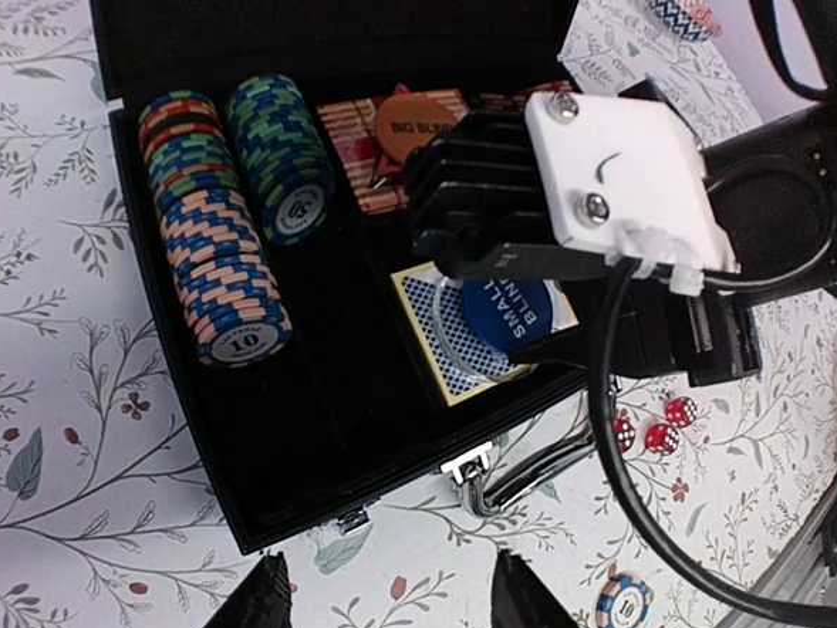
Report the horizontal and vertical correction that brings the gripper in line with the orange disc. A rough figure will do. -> right 8 mm / up 86 mm
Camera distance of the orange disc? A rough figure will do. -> 225 mm
